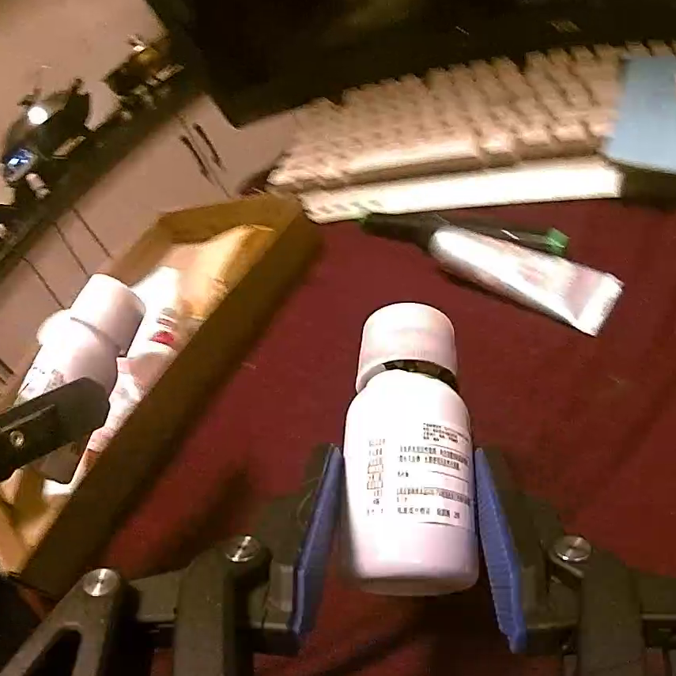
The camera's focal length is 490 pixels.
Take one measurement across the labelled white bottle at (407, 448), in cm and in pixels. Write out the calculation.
Real span ≈ 3.1 cm
Edge pixels: (343, 452), (471, 446)
Span in pixels = sqrt((471 - 343)^2 + (452 - 446)^2) = 128 px
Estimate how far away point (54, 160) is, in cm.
86.9
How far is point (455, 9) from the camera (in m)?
0.327
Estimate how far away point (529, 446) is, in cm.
18.1
